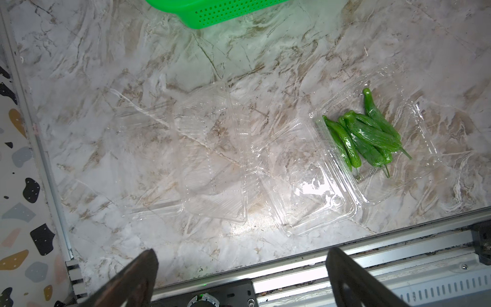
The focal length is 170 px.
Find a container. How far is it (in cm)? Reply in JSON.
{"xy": [316, 194], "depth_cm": 31.9}
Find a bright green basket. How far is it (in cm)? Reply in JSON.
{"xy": [200, 13], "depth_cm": 25.6}
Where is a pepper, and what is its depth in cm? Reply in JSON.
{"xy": [333, 125], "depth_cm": 30.1}
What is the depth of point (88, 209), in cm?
33.2
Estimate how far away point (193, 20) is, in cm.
26.9
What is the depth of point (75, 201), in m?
0.332
